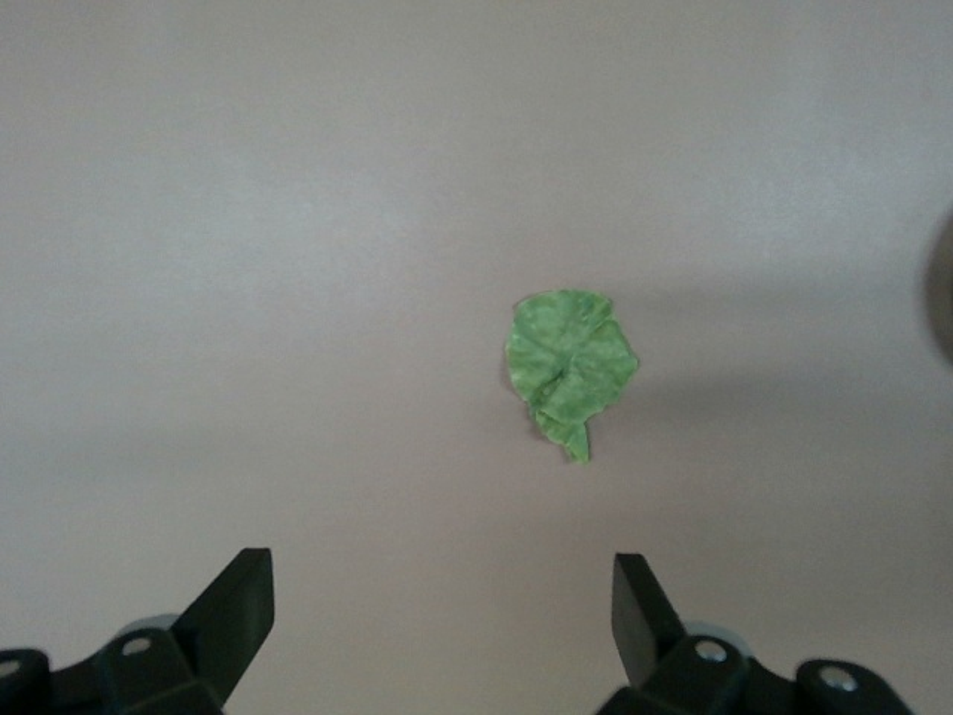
Figure out if the end effector must move up or down in its own image frame to point at the leaf. Answer: Up
What direction, left or right, puts the gripper in line with the leaf? Answer: Right
Camera-to-leaf range (cm)? Answer: About 48.9 cm
